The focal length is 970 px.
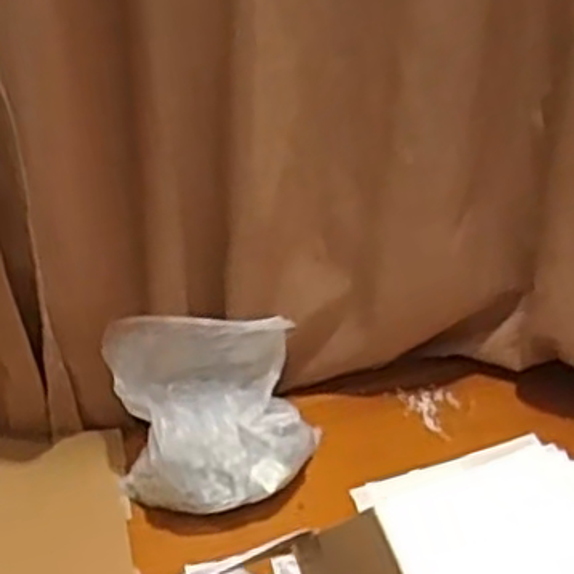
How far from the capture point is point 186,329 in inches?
39.18

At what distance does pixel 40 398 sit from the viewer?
39.34 inches

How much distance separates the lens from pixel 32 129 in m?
0.83

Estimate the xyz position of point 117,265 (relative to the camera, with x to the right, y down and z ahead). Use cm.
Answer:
(-16.7, -2.2, 94.5)

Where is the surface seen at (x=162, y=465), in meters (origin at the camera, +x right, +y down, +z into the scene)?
(-0.123, 0.178, 0.948)

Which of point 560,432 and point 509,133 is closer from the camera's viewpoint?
point 509,133

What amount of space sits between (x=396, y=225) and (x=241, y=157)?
192 millimetres

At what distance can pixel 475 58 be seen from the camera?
0.89 metres

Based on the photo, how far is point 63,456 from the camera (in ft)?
3.43

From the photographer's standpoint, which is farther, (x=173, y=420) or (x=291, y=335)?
(x=291, y=335)

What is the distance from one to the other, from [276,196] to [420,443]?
32.8 centimetres

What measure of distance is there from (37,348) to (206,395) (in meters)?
0.19

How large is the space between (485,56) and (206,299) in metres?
0.35

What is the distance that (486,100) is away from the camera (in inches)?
36.37

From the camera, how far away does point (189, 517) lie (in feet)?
3.30

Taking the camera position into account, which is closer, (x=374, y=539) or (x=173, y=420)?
(x=374, y=539)

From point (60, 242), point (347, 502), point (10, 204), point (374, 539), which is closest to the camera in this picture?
point (374, 539)

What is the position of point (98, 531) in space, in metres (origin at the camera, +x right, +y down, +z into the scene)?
(-0.192, 0.251, 0.963)

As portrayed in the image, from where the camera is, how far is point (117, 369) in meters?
0.99

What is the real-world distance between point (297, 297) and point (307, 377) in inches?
4.46

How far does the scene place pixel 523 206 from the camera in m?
1.05

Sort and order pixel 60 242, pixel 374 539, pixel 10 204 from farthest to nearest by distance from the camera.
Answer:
pixel 60 242
pixel 10 204
pixel 374 539

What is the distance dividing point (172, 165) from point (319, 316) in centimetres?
27.1
